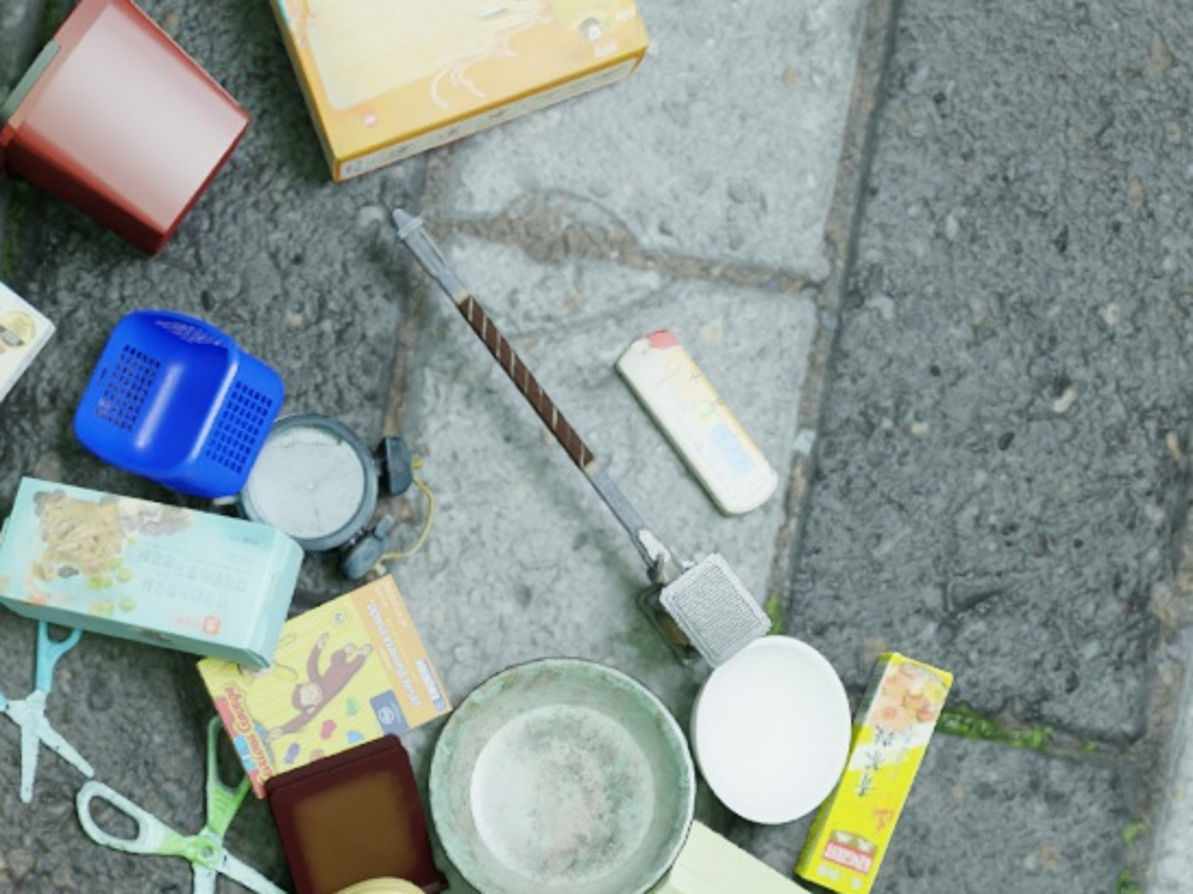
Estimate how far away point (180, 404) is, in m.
1.141
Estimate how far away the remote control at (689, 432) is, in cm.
121.3
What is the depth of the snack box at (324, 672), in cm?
119.8
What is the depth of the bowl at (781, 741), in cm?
119.8
